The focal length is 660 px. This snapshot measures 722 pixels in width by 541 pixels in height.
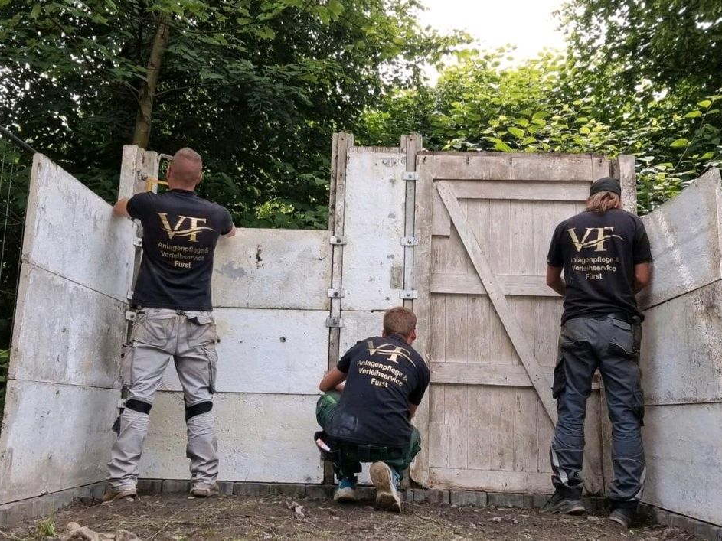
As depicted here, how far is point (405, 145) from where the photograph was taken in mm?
4697

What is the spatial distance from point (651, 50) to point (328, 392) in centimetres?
795

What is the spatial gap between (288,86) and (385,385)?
475cm

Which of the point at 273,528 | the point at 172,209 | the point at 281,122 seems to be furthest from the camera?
the point at 281,122

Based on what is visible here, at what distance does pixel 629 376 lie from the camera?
3.79 metres

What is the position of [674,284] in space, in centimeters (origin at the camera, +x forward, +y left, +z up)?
(369, -176, -8)

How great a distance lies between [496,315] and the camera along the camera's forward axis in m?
4.49

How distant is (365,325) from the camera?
4.45m

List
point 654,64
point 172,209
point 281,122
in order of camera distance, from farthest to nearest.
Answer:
point 654,64, point 281,122, point 172,209

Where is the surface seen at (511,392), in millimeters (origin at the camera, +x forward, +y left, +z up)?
(4399, -1010, -815)

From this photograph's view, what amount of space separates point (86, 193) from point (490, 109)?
6.88 m

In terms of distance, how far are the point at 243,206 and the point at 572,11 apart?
27.8 feet

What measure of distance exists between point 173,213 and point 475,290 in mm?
2058

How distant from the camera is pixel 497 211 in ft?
15.2

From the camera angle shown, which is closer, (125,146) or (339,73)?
(125,146)

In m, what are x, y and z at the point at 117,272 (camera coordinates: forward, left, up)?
(4.31, 1.60, -0.01)

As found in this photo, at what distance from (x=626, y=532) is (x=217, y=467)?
2454 mm

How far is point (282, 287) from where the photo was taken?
14.9 feet

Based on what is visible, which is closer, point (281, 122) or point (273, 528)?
point (273, 528)

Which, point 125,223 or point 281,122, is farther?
point 281,122

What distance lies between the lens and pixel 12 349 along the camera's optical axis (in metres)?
3.11

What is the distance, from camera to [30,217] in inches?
129

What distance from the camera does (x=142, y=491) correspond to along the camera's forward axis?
14.0ft
